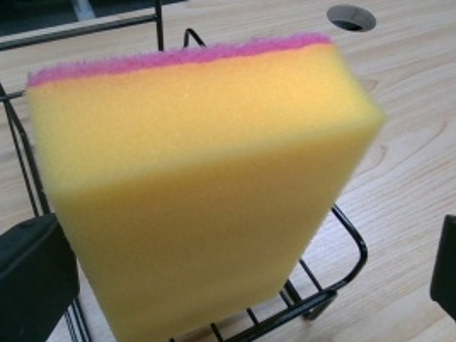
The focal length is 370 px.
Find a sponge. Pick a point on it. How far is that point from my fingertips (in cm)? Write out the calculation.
Where the fingertips would meet: at (247, 228), depth ≈ 11.4 cm
Sponge: at (201, 142), depth ≈ 6.9 cm
Ahead = object depth - fingertip depth = 6.9 - 11.4 = -4.5 cm
Right of the fingertips ≈ -1.2 cm
Down from the fingertips ≈ -1.9 cm
Straight-line distance = √(ahead² + right² + down²) = √((-4.5)² + (-1.2)² + (-1.9)²) = 5.0 cm
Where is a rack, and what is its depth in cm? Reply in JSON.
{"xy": [300, 308], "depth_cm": 15.1}
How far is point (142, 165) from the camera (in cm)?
6.6
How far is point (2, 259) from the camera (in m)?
0.068
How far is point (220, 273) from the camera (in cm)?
11.3
